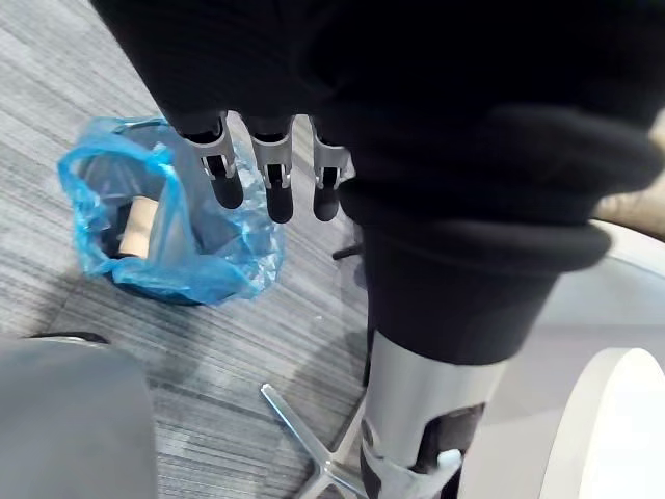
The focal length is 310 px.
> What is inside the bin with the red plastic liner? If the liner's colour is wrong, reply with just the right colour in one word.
Blue
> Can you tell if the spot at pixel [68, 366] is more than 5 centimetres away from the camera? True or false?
true
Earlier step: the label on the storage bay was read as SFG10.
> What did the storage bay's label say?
The storage bay's label said SFG10.
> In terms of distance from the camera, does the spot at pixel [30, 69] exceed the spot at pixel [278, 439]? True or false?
false
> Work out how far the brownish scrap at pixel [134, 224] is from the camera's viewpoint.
49.6 centimetres
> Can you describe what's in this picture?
A black and silver robot hand is seen from above, over a grey streaked floor with a plastic-lined bin holding a tan item, a metal star-shaped base and some white and grey surfaces nearby.
